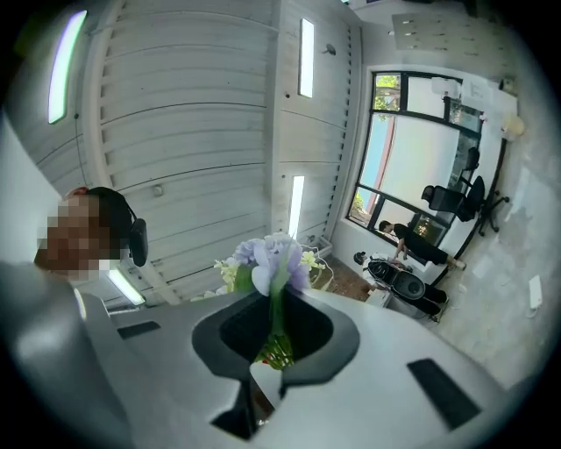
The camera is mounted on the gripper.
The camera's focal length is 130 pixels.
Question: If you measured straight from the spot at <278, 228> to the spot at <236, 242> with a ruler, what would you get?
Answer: Around 0.81 meters

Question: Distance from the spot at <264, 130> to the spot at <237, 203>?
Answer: Around 1.03 meters

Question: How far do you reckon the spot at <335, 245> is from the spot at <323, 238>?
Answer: Around 0.37 meters

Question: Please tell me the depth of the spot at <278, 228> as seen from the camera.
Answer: Around 2.47 meters

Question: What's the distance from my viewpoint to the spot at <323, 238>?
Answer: Around 3.58 meters

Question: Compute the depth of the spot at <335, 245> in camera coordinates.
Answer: Around 3.49 meters

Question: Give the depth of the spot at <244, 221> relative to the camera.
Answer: Around 1.98 meters

